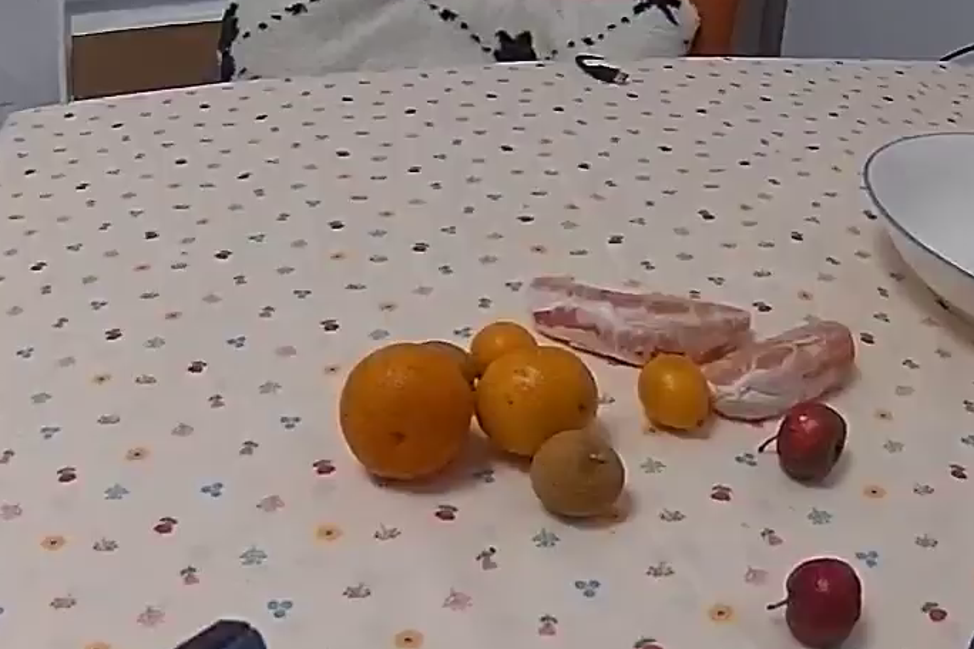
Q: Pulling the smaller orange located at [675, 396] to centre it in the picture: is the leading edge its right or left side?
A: Left
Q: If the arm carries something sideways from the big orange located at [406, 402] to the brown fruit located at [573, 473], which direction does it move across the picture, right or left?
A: Right
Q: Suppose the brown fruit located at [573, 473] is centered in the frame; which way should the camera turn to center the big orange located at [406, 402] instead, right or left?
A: Left
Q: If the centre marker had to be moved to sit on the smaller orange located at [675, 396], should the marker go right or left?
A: Right
